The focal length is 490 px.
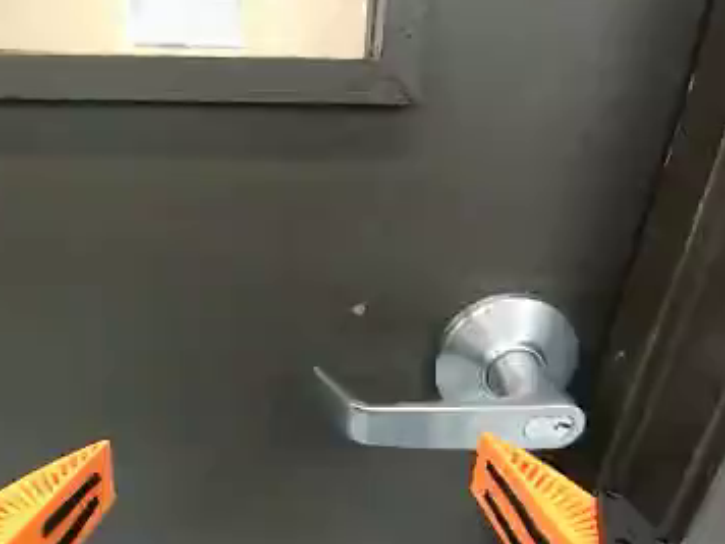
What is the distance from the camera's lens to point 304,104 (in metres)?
0.257

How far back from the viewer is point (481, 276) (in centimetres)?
30.1

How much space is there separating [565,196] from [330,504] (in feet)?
0.816

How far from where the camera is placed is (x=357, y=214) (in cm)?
27.9

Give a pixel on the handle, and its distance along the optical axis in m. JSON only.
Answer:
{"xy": [428, 420], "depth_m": 0.247}

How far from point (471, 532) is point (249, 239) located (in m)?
0.277

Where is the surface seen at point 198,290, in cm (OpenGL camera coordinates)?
(-9.6, -1.0, -27.6)

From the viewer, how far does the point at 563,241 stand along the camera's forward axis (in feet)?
0.991

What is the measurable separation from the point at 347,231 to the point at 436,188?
5.3cm

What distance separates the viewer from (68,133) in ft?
0.790

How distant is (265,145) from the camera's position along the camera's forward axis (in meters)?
0.260

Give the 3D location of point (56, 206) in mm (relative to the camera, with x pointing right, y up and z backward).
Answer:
(-166, 37, -249)

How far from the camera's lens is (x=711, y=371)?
263 mm

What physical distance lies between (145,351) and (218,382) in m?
0.049

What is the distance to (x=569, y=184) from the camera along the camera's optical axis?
293 millimetres
